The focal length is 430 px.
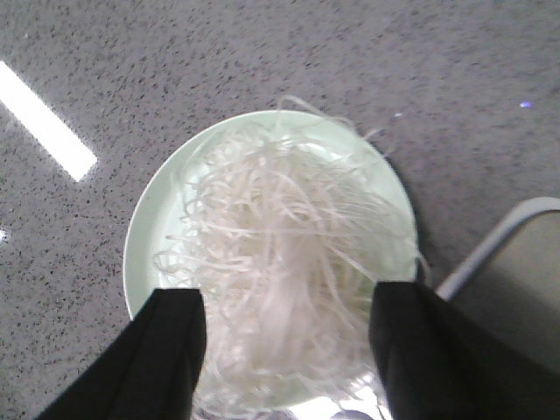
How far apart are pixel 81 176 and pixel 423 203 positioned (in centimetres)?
24.9

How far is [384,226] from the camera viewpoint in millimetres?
257

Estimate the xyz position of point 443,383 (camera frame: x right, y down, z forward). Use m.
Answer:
(0.029, 0.033, 0.077)

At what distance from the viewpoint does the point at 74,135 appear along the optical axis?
34.2 centimetres

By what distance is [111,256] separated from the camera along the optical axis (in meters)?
0.31

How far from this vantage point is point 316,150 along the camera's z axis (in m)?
0.28

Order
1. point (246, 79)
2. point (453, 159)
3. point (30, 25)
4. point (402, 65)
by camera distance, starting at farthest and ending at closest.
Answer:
1. point (30, 25)
2. point (246, 79)
3. point (402, 65)
4. point (453, 159)

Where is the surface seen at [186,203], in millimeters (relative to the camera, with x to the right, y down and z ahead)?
(-63, 2, 300)

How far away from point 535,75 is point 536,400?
10.58 inches

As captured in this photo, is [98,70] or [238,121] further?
[98,70]

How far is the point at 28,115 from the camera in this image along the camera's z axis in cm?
35.6

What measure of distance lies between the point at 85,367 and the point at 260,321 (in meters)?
0.15

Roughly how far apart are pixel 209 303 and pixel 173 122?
0.14 metres

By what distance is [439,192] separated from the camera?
26.8cm

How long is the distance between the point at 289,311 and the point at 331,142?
11.4 cm

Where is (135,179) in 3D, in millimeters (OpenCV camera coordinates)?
(-106, -15, 320)

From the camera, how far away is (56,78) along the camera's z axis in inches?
14.16

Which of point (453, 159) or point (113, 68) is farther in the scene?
point (113, 68)

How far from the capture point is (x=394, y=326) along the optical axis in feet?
0.31

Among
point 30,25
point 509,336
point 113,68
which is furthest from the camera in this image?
point 30,25

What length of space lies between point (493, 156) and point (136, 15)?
0.962ft

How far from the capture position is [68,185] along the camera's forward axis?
33.1 cm

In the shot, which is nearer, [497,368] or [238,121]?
[497,368]
